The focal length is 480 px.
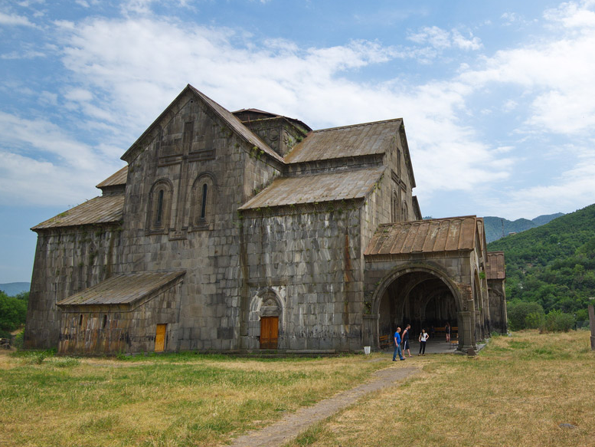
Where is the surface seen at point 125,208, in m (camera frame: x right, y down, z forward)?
(-8.78, -0.74, 24.74)

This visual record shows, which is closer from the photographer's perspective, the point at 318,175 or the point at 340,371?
the point at 340,371

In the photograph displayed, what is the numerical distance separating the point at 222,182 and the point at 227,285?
16.0ft

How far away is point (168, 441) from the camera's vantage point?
21.4 feet

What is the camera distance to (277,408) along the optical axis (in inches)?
349

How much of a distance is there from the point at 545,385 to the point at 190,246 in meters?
16.2

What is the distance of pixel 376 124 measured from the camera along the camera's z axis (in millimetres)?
27482

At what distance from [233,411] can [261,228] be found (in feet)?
43.6

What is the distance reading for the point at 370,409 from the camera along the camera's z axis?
861cm

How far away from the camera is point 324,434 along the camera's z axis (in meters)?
6.91

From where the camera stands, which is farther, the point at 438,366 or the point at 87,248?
the point at 87,248

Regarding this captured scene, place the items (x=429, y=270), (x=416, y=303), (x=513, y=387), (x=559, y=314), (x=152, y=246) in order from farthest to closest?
(x=559, y=314)
(x=416, y=303)
(x=152, y=246)
(x=429, y=270)
(x=513, y=387)

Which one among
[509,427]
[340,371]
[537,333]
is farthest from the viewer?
[537,333]

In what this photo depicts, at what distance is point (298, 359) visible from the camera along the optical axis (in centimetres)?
1876

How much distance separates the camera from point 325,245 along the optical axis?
20131 millimetres

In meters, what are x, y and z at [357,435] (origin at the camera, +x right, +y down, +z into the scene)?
(0.86, 3.00, 6.85)

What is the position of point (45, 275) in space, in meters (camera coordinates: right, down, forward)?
(-13.48, 2.78, 25.97)

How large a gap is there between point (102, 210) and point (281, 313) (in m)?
13.1

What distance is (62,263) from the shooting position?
25796 millimetres

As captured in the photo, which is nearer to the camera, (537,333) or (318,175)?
(318,175)

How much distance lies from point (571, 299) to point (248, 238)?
175ft

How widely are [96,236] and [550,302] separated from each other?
189 feet

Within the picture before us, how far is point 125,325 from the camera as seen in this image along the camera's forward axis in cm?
1971
